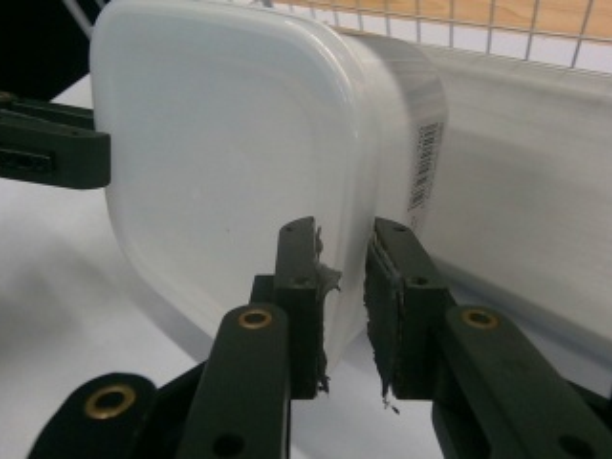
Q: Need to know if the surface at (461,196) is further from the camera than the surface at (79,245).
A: no
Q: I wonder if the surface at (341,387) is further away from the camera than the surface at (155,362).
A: no
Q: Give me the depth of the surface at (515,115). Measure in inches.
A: 9.0 in
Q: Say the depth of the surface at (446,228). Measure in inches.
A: 7.7 in
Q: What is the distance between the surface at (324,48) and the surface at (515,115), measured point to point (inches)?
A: 6.9 in
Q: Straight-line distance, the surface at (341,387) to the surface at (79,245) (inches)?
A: 8.1 in
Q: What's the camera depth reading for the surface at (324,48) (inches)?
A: 3.7 in
